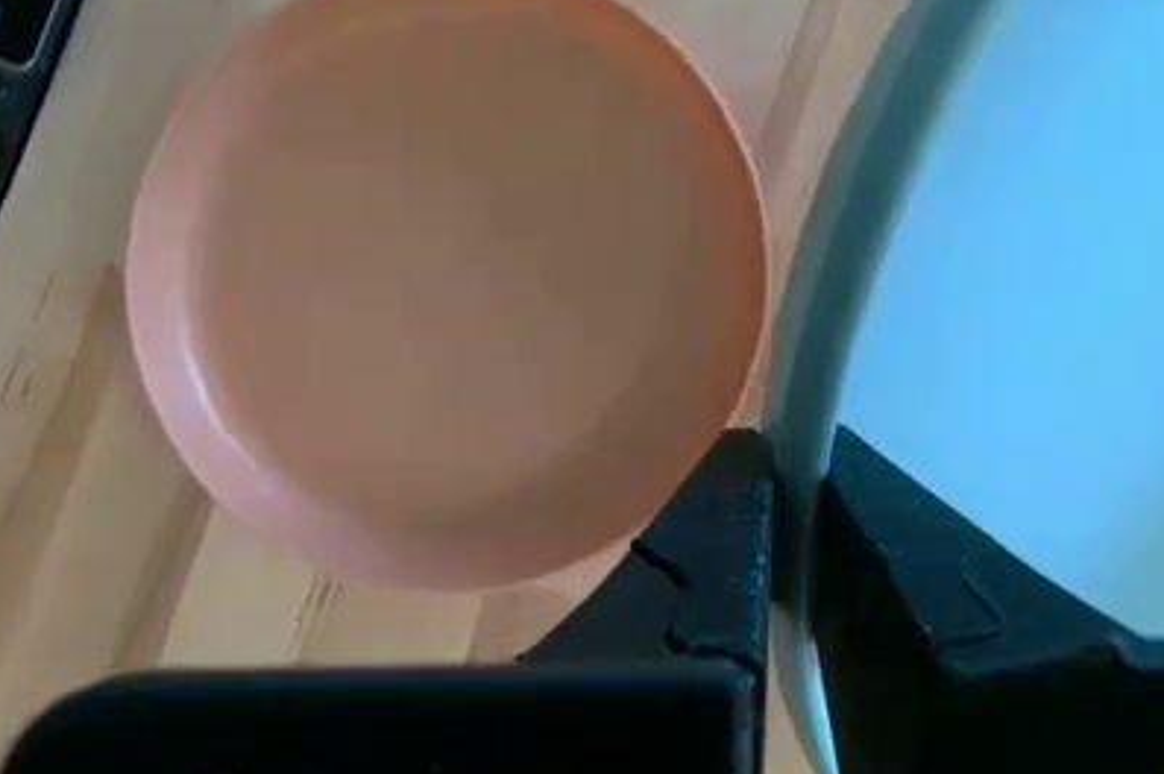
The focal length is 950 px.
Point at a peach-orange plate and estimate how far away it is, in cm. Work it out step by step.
Position in the image: (447, 274)
Edges: (131, 298), (763, 250)
Size in pixels = sqrt((763 - 131)^2 + (298 - 250)^2) = 634 px
Actual size ≈ 18.8 cm
Distance from the camera = focal length * actual size / size in pixels = 950 * 18.8 / 634 = 28.2 cm
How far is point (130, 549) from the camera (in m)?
0.290
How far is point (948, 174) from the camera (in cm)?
11.6
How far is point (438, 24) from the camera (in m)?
0.296
